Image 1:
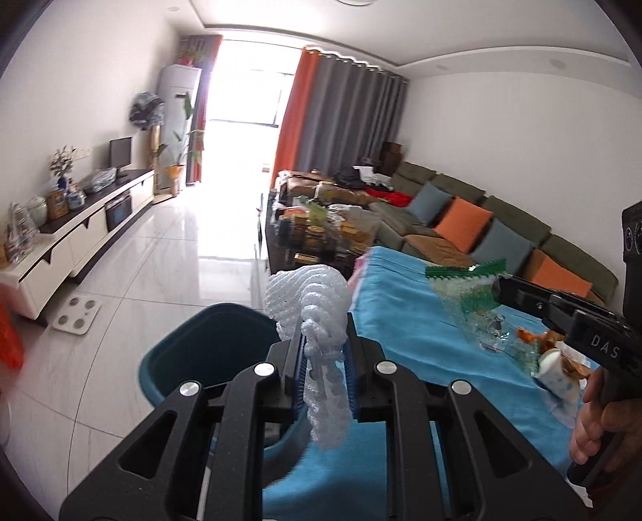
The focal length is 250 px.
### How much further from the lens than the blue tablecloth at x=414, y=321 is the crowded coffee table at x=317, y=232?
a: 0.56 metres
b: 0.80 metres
b

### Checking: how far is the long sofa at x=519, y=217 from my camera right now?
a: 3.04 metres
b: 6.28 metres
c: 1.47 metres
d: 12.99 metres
c

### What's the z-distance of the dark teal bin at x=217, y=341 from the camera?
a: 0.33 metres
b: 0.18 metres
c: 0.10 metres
a

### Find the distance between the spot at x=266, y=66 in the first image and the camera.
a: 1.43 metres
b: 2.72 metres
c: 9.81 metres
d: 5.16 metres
b

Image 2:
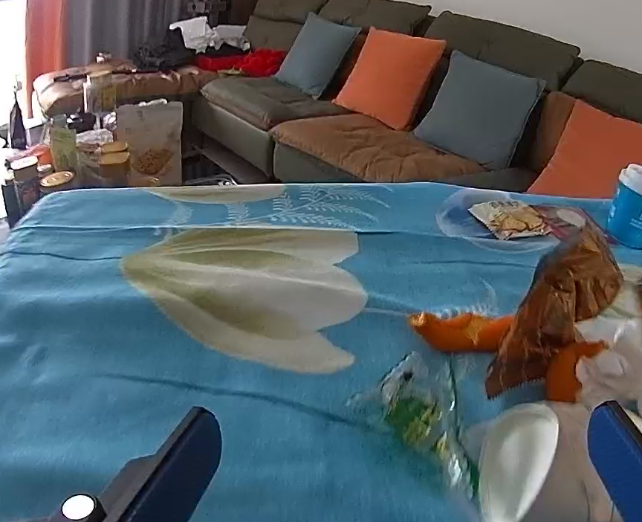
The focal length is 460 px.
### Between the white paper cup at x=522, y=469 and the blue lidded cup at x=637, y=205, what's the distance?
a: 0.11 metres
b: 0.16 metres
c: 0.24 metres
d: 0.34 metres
d

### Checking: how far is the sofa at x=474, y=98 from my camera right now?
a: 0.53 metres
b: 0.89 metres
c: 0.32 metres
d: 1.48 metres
d

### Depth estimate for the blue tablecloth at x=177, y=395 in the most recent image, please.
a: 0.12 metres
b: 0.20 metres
b

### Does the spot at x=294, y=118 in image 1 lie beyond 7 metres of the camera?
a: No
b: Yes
a

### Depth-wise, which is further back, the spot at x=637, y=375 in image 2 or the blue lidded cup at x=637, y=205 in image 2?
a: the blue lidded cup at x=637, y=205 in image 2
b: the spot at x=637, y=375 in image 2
a

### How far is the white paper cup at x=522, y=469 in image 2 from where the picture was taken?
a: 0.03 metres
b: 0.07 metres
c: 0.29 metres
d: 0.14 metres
d

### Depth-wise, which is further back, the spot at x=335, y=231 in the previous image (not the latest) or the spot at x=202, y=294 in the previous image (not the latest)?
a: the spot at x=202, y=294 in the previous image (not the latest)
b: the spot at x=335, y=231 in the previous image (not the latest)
a

